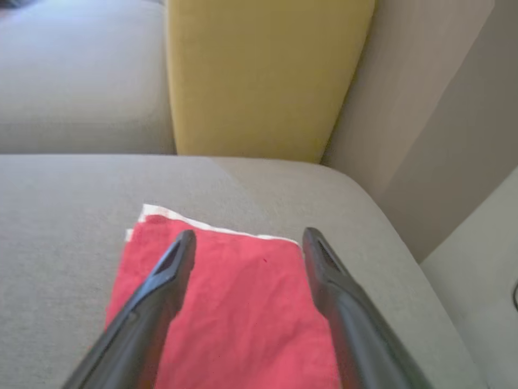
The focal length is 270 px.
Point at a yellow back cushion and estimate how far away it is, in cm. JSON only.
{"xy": [266, 75], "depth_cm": 41.2}
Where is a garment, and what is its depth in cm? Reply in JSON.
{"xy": [234, 313], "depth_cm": 18.7}
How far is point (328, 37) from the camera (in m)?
0.386
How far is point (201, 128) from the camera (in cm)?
47.1
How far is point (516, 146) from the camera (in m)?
0.374
